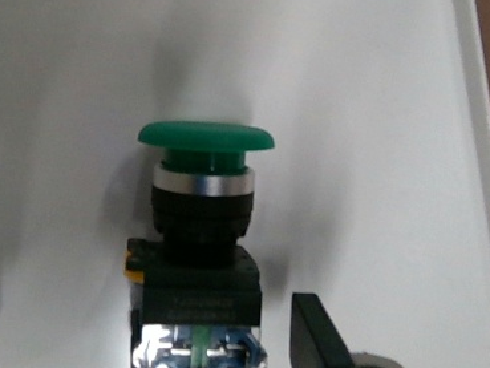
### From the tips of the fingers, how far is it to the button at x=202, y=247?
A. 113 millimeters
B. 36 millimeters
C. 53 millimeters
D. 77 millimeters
B.

